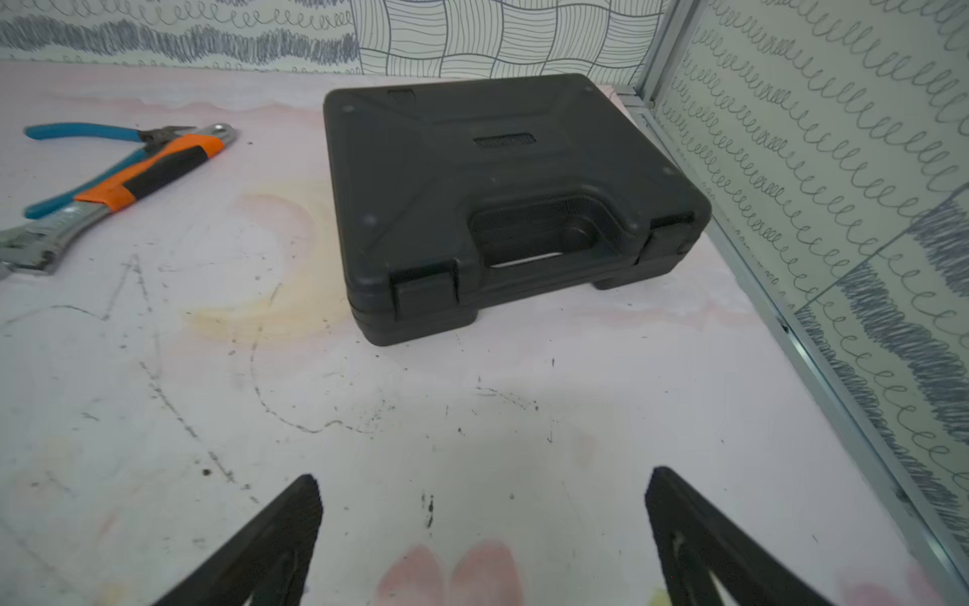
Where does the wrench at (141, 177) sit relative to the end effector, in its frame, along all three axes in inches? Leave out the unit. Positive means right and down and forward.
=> (-10.2, -1.9, 8.0)
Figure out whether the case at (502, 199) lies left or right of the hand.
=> right
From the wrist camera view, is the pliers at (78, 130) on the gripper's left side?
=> Yes.
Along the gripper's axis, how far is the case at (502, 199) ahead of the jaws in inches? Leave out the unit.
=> 5.6
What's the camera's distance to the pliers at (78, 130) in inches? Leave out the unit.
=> 11.5
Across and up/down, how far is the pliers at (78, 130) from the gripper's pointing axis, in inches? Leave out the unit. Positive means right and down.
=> (-13.8, -3.0)
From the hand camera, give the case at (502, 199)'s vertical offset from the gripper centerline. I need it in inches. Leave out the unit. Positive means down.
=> -1.8
